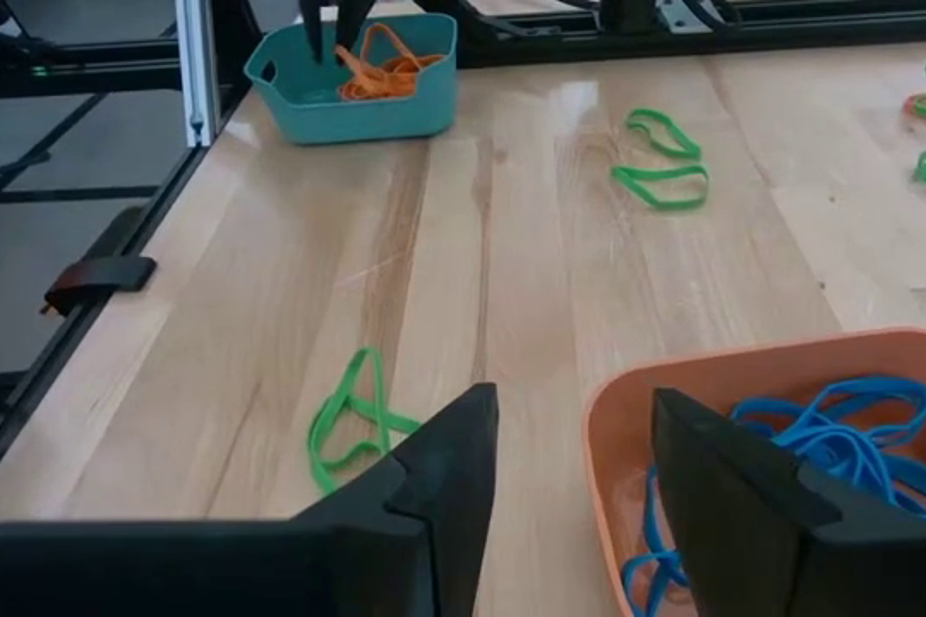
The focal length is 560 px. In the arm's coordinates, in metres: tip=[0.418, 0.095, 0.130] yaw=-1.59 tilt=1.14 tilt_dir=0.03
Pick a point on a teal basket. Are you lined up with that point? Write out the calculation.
Teal basket: at (316, 119)
Going straight down, the gripper lands at: (592, 558)
Offset right in the image ≈ -0.178 m
Offset up in the image ≈ 0.331 m
Image right, in the arm's axes = (cos(yaw), sin(yaw)) = (cos(-1.59), sin(-1.59)) = (-0.019, -1.000)
Image up, in the arm's axes = (-sin(yaw), cos(yaw)) = (1.000, -0.019)
Move = offset right × image right + offset up × image up = -0.178 × (-0.019, -1.000) + 0.331 × (1.000, -0.019) = (0.334, 0.172) m
Target = tip + move = (0.418, 0.095) + (0.334, 0.172) = (0.752, 0.267) m
Distance to move = √(0.334² + 0.172²) = 0.376 m
Lined up (within 0.02 m)? 0.376 ≥ 0.02, so no
